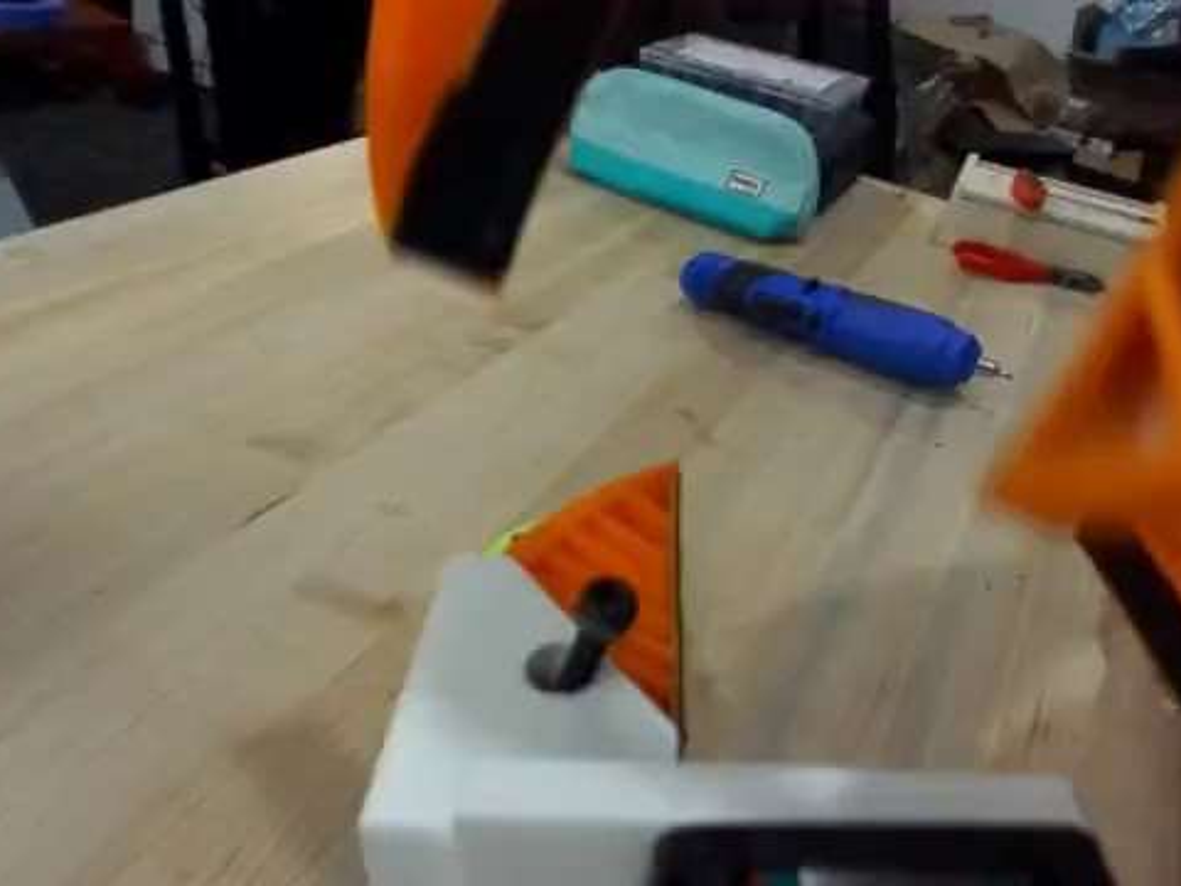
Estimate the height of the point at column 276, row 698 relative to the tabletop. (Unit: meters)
It's 0.000 m up.
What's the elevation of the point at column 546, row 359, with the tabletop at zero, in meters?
It's 0.000 m up.
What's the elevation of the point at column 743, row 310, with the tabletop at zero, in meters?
It's 0.016 m up.
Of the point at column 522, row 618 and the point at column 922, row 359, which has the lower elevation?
The point at column 922, row 359 is lower.
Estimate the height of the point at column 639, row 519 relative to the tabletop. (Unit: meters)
Its height is 0.192 m.
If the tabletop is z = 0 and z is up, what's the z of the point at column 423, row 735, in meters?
Its height is 0.198 m.
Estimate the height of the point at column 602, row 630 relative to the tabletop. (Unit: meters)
It's 0.203 m up.
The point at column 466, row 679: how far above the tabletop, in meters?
Its height is 0.198 m.
